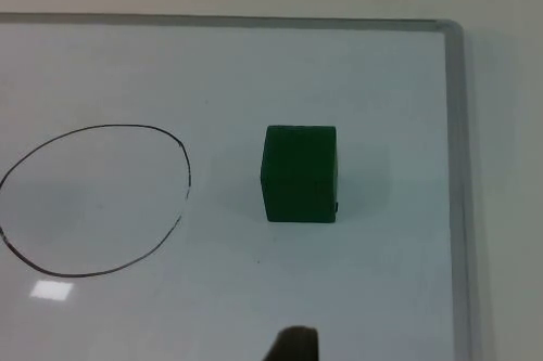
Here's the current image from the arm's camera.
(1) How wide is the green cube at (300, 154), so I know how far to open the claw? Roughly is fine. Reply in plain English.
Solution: The span of the green cube at (300, 154) from edge to edge is 5 cm.
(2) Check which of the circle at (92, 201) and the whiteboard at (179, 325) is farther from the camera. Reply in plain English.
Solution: From the camera's viewpoint, the farther of the circle at (92, 201) and the whiteboard at (179, 325) is the circle.
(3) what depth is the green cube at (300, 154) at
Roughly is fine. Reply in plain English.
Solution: From the viewpoint of this photo, the green cube at (300, 154) is 44 cm away.
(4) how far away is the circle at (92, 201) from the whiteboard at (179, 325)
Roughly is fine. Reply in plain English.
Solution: The straight-line distance between the whiteboard at (179, 325) and the circle at (92, 201) is 13 cm.
